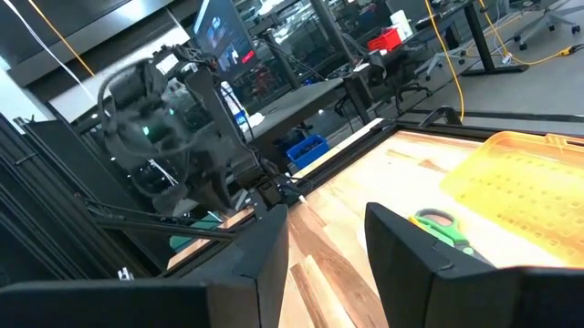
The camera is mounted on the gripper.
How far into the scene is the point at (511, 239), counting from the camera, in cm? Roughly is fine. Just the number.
32
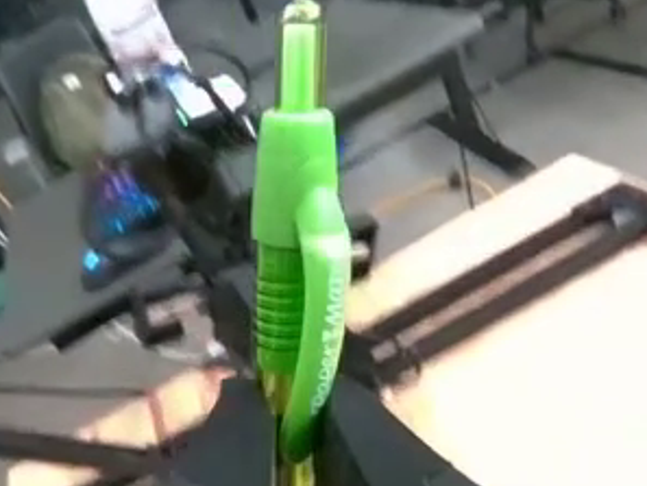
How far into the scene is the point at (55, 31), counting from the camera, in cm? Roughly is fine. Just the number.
295
